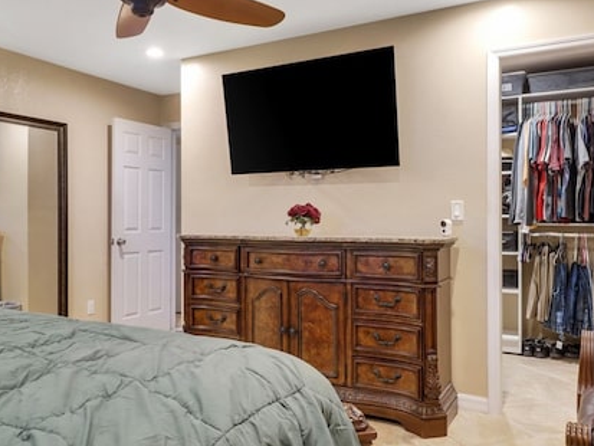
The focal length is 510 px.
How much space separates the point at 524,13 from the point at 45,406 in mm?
3241

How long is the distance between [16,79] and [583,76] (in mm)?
4366

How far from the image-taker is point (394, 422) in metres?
2.95

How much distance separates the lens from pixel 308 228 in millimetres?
3405

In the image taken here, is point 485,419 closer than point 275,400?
No

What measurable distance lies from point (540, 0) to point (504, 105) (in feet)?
5.05

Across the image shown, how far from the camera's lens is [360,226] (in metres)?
3.51

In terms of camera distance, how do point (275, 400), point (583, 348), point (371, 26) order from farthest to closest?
1. point (371, 26)
2. point (583, 348)
3. point (275, 400)

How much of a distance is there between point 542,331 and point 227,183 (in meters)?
3.06

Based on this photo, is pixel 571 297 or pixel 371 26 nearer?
pixel 371 26

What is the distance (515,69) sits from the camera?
4447 mm

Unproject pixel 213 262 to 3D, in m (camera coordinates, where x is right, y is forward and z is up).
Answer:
(-0.56, 3.42, -0.27)

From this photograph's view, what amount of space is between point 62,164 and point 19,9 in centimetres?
142

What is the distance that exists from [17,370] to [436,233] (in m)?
2.70

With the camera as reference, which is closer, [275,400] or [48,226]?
[275,400]

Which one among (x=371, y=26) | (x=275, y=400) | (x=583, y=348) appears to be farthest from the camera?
(x=371, y=26)

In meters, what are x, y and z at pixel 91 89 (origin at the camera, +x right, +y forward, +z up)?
(-1.87, 4.61, 1.20)

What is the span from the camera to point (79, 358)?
1.14m

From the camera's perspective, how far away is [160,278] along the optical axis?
505 cm

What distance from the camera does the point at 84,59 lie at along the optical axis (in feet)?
13.6

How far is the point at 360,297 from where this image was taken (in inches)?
117

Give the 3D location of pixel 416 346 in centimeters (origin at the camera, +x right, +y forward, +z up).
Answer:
(65, 285, -68)

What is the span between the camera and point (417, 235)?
3.34 metres
